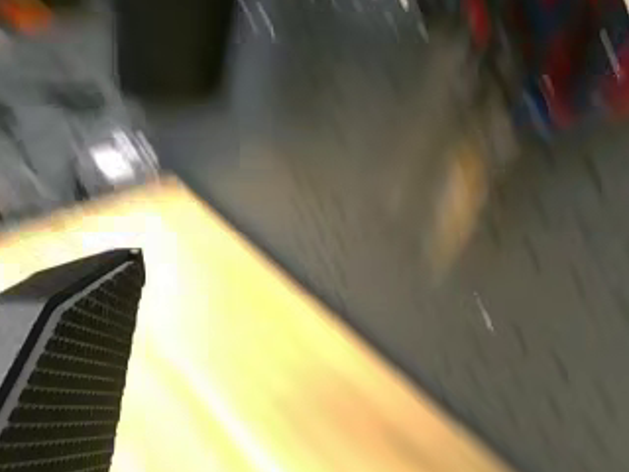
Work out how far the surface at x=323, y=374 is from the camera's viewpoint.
465 mm.
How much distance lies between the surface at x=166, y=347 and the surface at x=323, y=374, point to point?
103 mm.
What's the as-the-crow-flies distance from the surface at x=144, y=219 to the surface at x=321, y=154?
226 mm.
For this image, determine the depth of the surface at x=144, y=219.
628 mm.
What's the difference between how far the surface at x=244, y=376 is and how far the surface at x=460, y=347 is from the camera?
62 mm.
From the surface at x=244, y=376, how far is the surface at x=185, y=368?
38 mm.
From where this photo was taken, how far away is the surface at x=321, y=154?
455 mm.
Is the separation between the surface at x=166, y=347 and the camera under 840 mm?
Yes.
